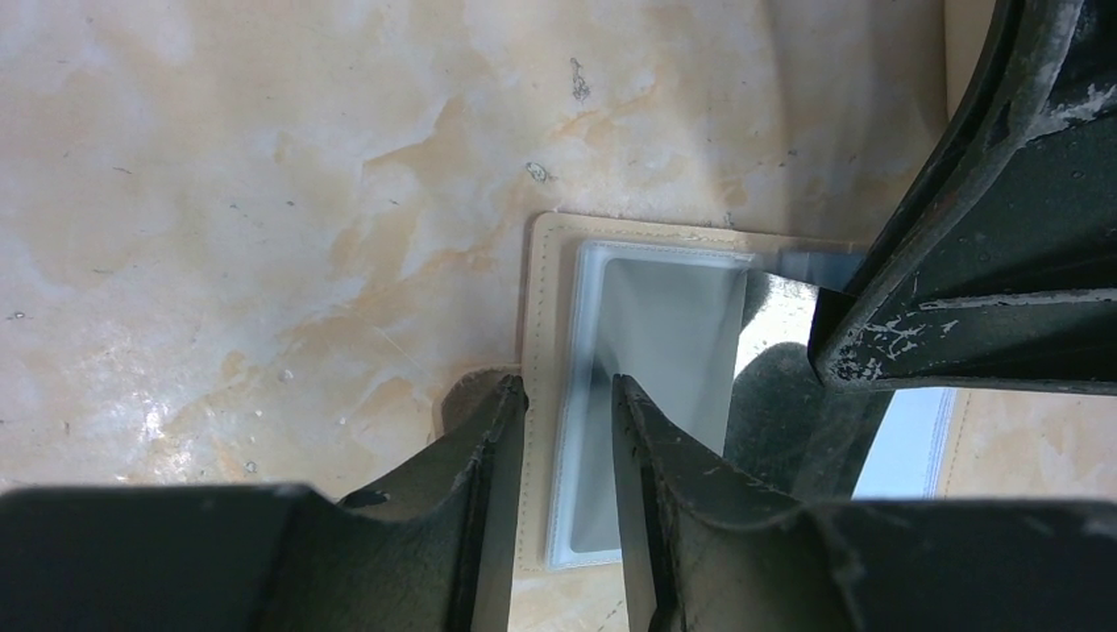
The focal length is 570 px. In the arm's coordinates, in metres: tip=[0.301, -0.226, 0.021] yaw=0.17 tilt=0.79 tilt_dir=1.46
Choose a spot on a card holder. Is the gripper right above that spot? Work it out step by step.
Card holder: at (543, 303)
Where the gripper would land: (559, 382)
Error right in the picture ≈ -0.005 m
Error up in the picture ≈ 0.022 m
Picture right, in the arm's axes = (cos(yaw), sin(yaw)) = (cos(0.17), sin(0.17)) = (0.986, 0.169)
Picture up, in the arm's axes = (-sin(yaw), cos(yaw)) = (-0.169, 0.986)
Move = error right * picture right + error up * picture up = -0.005 * (0.986, 0.169) + 0.022 * (-0.169, 0.986) = (-0.009, 0.021) m
Goal = tip + move = (0.301, -0.226) + (-0.009, 0.021) = (0.292, -0.205) m
Length of the move = sqrt((-0.009)^2 + 0.021^2) = 0.023 m
Lined up (within 0.02 m)? 0.023 >= 0.02, so no
